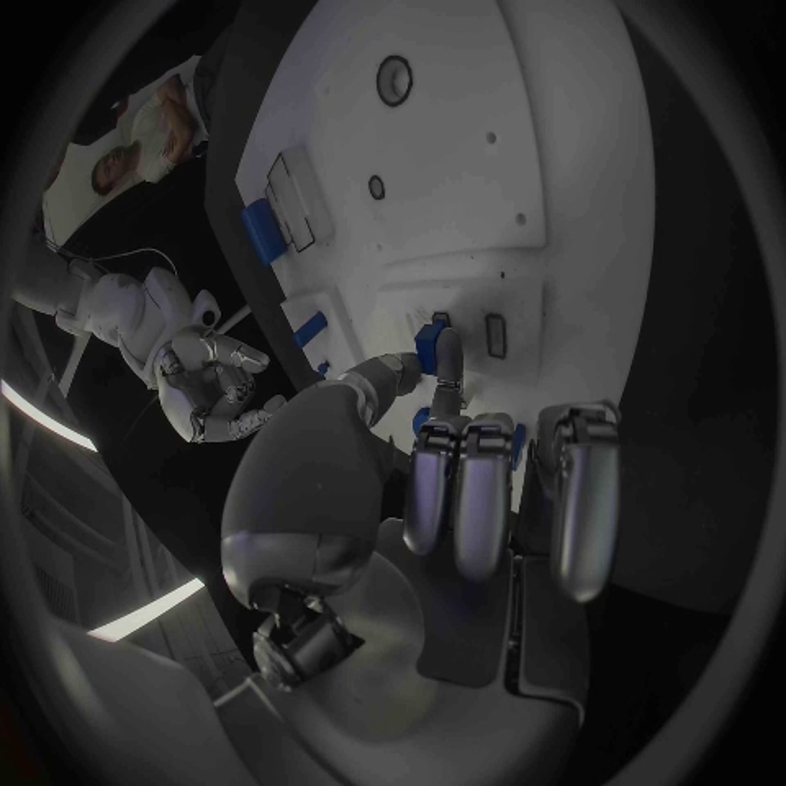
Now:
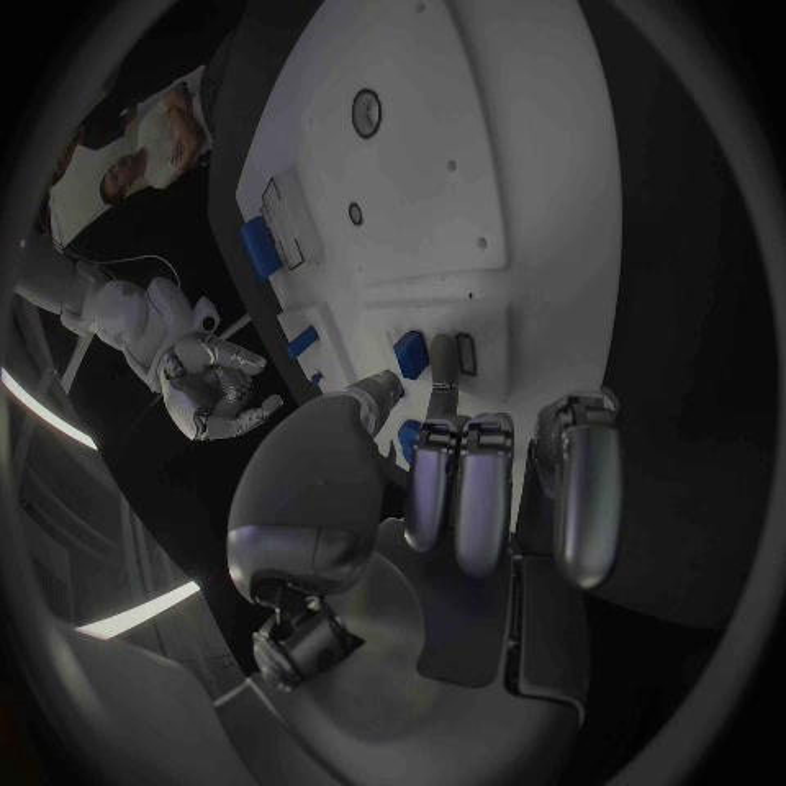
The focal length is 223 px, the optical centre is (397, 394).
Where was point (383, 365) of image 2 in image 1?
[400, 350]
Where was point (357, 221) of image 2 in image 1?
[378, 196]
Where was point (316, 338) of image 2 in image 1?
[325, 324]
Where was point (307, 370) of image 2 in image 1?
[312, 360]
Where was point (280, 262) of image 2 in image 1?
[286, 246]
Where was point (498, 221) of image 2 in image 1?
[538, 198]
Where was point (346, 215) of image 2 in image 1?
[365, 189]
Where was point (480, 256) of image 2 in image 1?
[518, 232]
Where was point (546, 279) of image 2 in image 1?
[581, 260]
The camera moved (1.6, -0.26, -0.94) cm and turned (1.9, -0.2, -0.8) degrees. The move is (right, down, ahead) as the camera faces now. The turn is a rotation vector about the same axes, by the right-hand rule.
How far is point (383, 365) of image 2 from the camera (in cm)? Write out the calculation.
Match in image 1: (400, 350)
Lens distortion: too large to triangulate
Estimated depth ≈ 19.7 cm
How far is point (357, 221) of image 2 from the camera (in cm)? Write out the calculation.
Match in image 1: (378, 196)
Lens distortion: too large to triangulate
Estimated depth ≈ 12.7 cm
